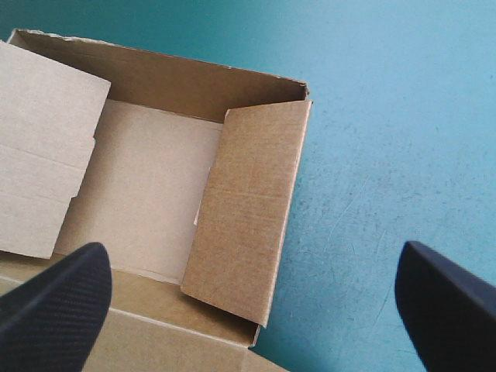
[request] How far are you from the box at (x=181, y=182)? Measure from the fingertips. Use cm. No need to be exact. Answer in JSON.
[reply] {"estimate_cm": 31}
